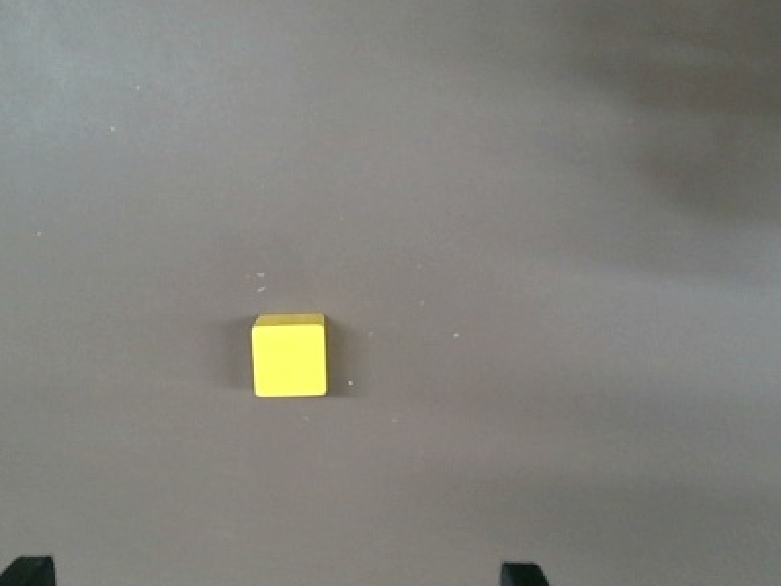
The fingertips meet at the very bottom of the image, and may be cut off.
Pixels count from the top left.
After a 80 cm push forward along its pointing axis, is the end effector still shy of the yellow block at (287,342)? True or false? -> False
